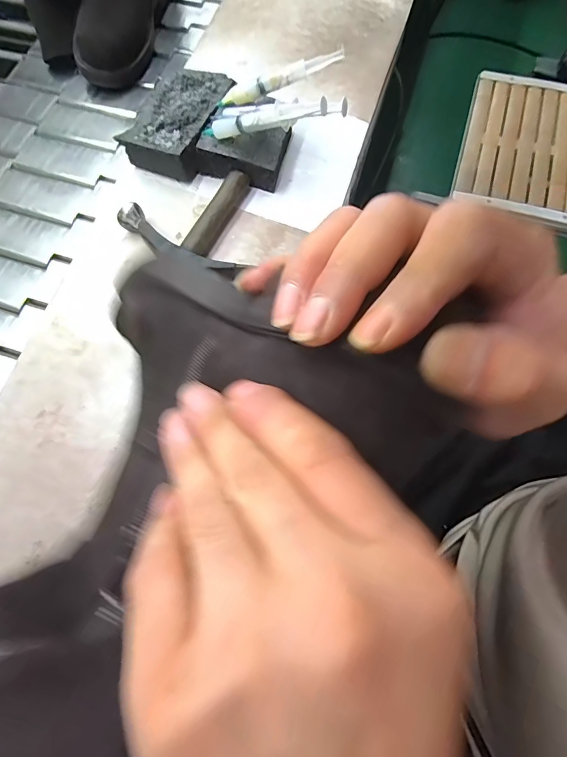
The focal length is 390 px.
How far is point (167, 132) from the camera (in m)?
0.42
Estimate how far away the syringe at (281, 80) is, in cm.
40.6
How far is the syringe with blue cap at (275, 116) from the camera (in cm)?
37.7
